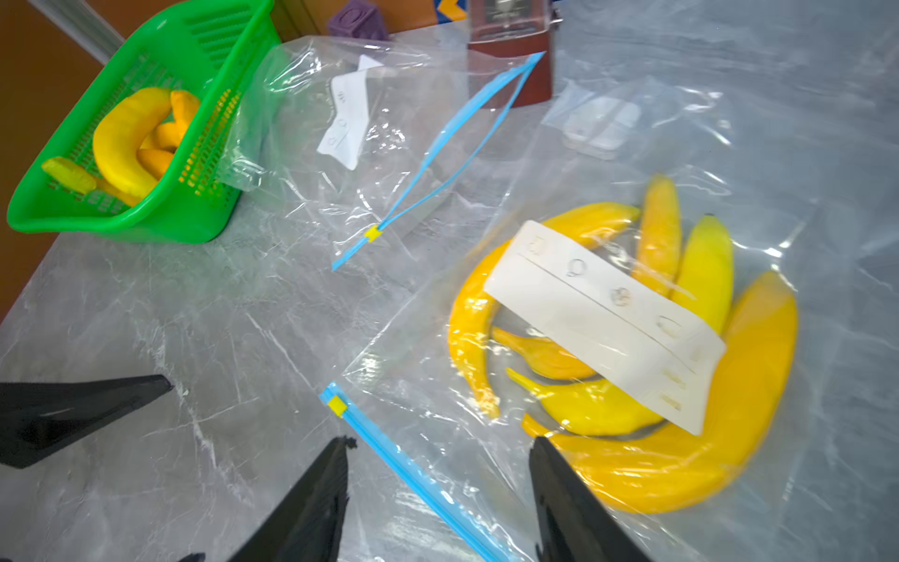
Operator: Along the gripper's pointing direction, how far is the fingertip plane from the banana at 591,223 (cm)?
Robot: 17 centimeters
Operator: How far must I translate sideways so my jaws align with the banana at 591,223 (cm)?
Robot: 12 centimeters to the right
